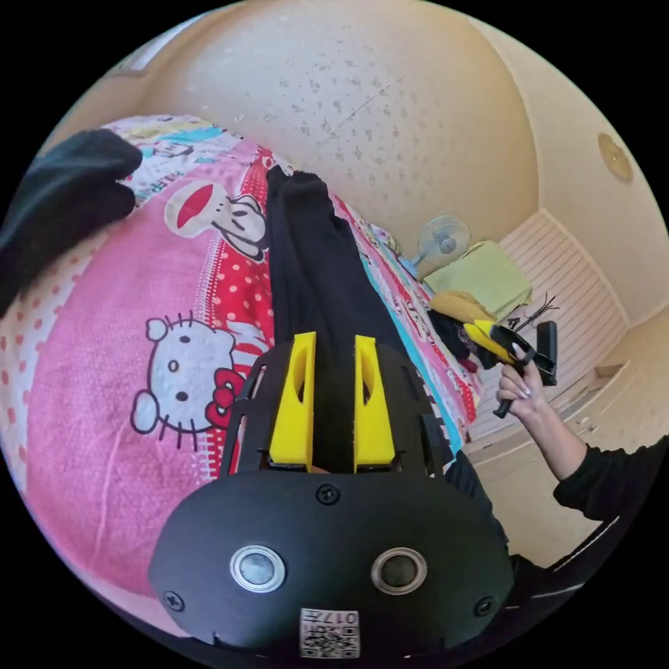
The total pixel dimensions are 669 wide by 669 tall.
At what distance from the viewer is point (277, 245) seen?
0.872 feet

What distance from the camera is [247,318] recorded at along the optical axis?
0.564 ft

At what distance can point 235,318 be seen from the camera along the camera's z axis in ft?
0.535

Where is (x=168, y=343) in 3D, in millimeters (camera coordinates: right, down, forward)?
(-115, 1, 105)

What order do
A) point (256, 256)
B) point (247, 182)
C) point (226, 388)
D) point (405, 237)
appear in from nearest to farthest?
point (226, 388) → point (256, 256) → point (247, 182) → point (405, 237)

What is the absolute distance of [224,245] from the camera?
0.199 m

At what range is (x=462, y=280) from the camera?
1980 millimetres

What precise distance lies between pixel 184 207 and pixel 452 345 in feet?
3.704

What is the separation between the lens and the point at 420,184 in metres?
1.182

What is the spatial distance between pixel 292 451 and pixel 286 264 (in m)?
0.240

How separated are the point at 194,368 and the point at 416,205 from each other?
186.5 cm

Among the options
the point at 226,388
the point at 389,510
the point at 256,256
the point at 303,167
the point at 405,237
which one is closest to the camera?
the point at 389,510

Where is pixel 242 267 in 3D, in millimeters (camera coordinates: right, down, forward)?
(-109, -85, 199)

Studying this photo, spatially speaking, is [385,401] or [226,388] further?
[226,388]

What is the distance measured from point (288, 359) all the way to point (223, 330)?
8.5 cm

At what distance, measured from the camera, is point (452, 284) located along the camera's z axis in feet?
6.687

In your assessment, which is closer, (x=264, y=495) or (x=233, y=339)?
(x=264, y=495)

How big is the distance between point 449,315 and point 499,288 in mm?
1534

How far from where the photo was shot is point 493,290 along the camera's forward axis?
176.1 cm

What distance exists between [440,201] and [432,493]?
2006 millimetres

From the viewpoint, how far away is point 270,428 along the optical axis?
0.227 ft

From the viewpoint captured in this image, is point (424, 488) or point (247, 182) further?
point (247, 182)

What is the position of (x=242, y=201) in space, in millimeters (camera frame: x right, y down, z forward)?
(-179, -263, 289)
